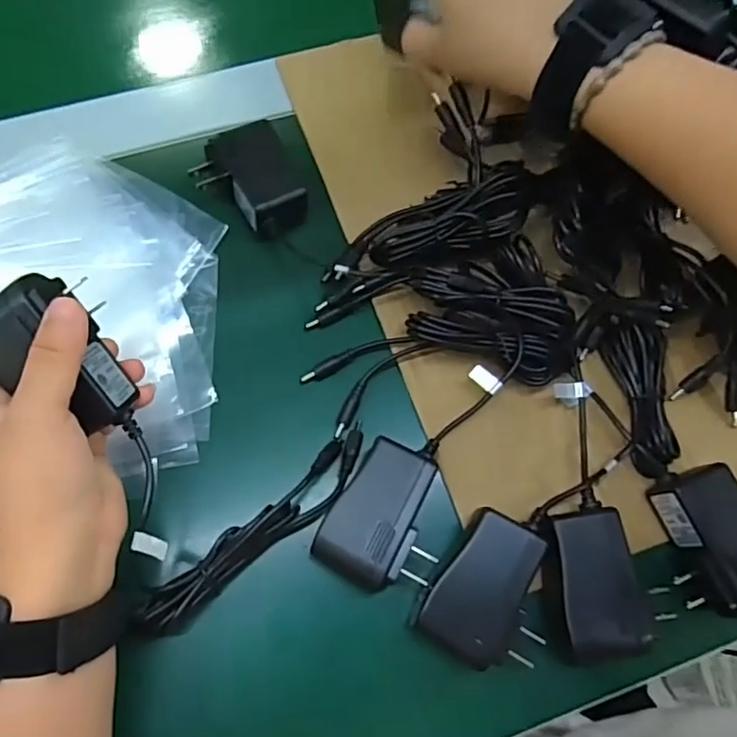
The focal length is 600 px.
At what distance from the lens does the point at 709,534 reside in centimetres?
33.1

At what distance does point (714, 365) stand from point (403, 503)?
0.205 metres

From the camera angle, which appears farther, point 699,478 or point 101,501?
point 699,478

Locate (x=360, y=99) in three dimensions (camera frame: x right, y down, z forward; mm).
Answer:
(-8, -200, 450)

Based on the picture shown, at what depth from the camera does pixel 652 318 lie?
371 mm

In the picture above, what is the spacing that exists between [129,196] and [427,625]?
1.013 ft

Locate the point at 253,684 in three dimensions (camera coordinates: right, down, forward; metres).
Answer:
(-0.060, 0.161, 0.303)

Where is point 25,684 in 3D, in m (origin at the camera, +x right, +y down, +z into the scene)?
(-0.140, 0.129, 0.233)

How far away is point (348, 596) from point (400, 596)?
0.092ft

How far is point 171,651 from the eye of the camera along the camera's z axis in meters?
0.294

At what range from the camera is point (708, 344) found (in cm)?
39.5

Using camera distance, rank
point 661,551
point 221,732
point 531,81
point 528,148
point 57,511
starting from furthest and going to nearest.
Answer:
1. point 528,148
2. point 661,551
3. point 531,81
4. point 221,732
5. point 57,511

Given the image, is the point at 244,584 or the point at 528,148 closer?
the point at 244,584

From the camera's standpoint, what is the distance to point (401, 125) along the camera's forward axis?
0.451 m

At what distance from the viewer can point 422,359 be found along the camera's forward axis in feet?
1.214

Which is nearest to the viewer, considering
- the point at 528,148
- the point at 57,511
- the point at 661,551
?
the point at 57,511

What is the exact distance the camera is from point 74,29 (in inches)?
27.43

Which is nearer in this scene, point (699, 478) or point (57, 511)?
point (57, 511)

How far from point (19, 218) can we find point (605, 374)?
0.372 metres

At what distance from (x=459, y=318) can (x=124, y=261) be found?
207mm

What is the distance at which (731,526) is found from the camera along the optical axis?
0.339 m

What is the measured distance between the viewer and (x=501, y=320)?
14.13 inches

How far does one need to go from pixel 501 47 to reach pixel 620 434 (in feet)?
0.723
